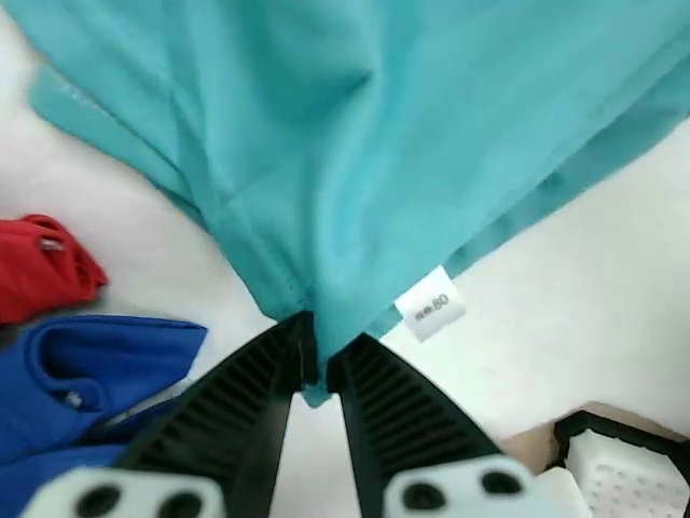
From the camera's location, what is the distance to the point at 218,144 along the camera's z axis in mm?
150

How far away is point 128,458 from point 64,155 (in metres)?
0.115

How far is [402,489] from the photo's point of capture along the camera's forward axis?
0.073 meters

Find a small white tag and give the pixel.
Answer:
(432, 304)

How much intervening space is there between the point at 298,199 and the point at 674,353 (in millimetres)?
172

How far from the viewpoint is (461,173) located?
146 mm

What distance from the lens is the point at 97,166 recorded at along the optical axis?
0.159m

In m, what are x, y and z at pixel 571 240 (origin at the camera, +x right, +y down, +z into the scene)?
(0.082, -0.007, 0.178)

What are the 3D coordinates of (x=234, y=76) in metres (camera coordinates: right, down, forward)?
(-0.033, -0.054, 0.145)

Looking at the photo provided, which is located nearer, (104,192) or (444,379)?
(104,192)

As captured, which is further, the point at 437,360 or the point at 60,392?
the point at 437,360

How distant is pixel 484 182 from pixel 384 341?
7.9cm

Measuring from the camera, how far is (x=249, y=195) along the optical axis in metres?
0.151

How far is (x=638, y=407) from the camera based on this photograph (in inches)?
8.53

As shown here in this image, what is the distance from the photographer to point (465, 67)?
145mm

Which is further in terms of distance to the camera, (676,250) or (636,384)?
(636,384)

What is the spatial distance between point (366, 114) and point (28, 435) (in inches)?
5.67

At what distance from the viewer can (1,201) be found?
164 mm
